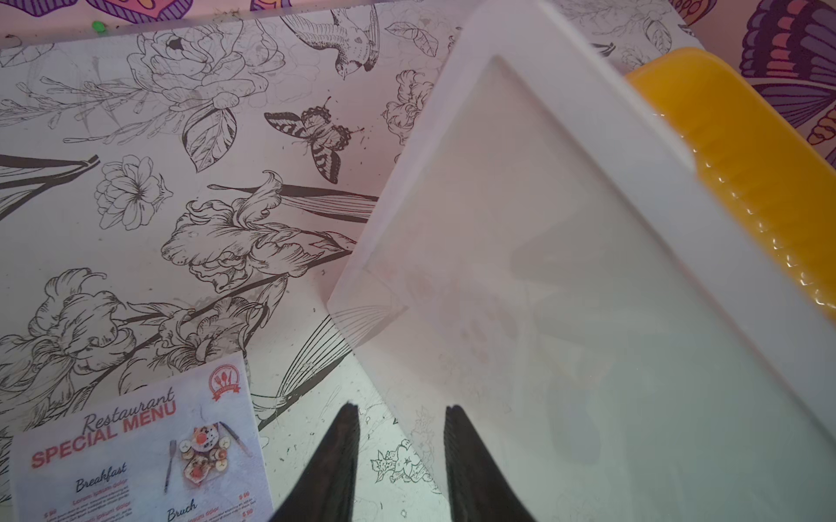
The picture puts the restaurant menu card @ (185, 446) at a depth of 0.201 metres.
